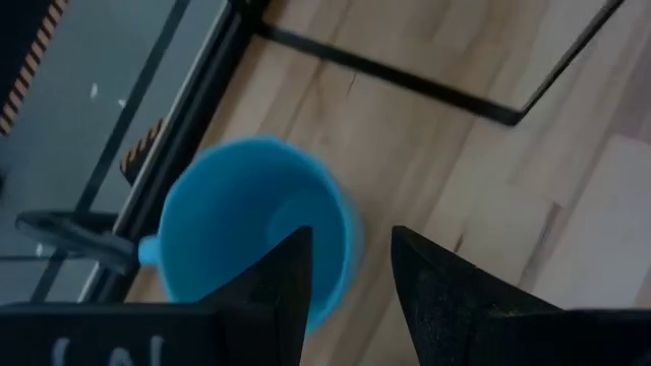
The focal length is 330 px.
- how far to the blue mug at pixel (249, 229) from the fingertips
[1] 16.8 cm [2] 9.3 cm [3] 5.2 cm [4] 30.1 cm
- 2
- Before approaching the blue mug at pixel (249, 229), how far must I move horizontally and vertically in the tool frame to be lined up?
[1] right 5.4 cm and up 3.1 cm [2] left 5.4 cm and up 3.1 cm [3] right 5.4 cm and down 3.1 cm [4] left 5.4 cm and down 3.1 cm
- 4
